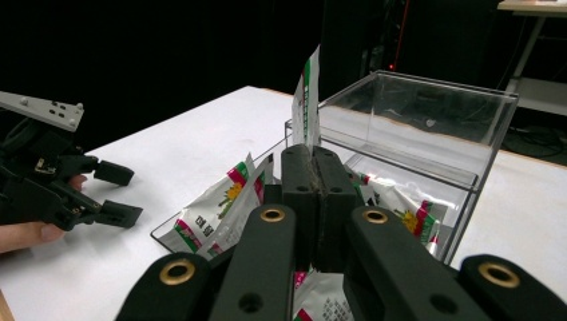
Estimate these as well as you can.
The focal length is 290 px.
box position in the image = (x=428, y=100)
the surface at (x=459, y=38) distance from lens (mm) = 1351
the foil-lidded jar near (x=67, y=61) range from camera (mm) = not in frame
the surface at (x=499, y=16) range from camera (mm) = 1239
